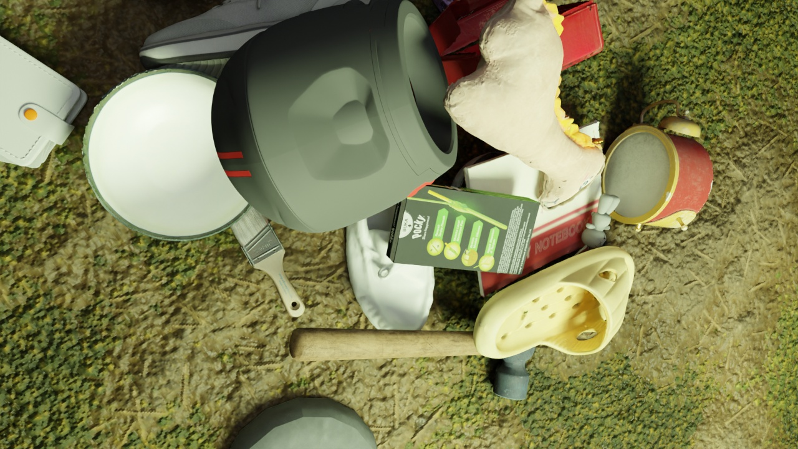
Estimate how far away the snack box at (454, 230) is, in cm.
58.6
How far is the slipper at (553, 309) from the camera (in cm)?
64.2
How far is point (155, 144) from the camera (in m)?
0.500
